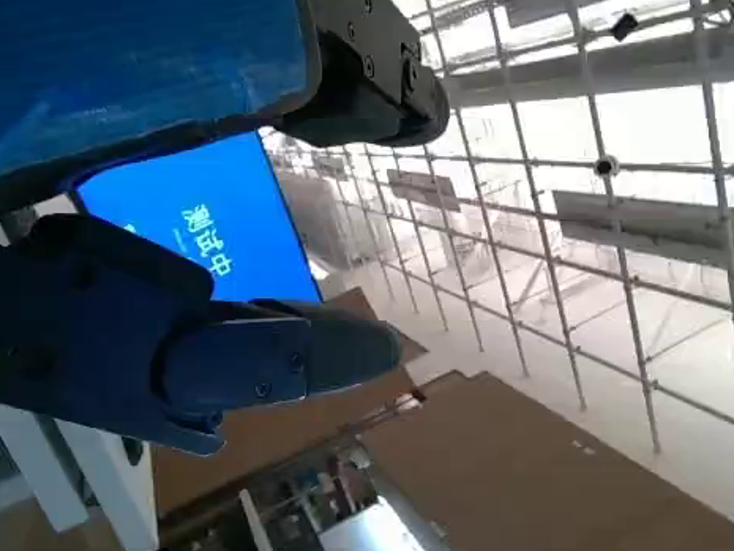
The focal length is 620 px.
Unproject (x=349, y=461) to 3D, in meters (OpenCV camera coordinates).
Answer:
(-0.096, 0.979, 3.256)

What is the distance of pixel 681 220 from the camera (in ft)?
8.81

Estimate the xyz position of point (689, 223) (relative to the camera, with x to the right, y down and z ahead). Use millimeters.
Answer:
(1333, -216, 2660)

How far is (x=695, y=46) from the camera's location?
7.324 feet

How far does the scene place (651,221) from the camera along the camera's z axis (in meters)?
2.84

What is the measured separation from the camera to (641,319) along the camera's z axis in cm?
342.2

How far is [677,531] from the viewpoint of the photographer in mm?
2294

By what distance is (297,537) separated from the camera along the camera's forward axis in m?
2.90

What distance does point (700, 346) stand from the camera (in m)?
3.15

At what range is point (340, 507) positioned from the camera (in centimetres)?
310.0

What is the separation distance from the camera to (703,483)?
2733mm

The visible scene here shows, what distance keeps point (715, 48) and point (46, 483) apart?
2.37m

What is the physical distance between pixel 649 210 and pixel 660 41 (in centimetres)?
75.7

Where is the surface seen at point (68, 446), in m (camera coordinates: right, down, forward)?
(-0.485, 0.277, 0.968)
